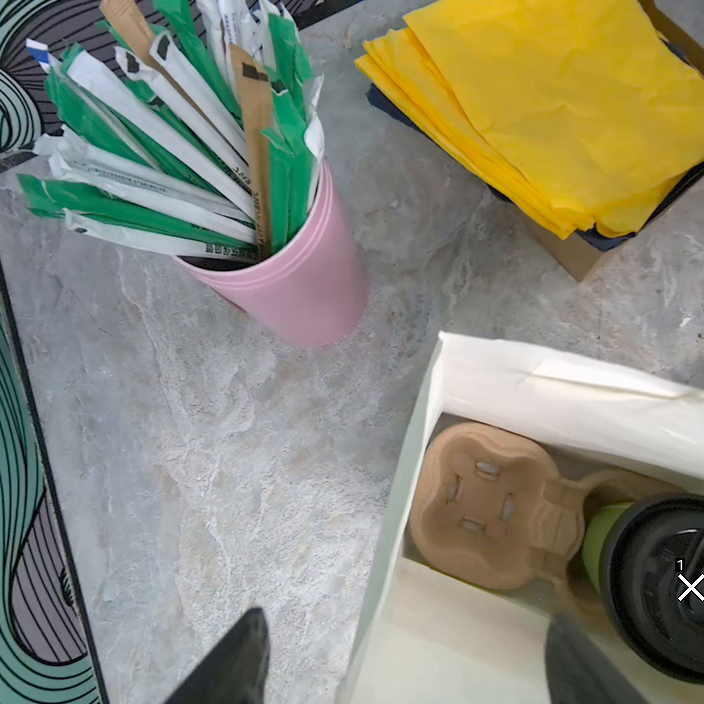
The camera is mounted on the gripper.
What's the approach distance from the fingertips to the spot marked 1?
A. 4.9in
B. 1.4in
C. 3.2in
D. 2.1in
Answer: C
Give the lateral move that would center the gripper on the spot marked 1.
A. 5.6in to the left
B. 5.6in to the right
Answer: B
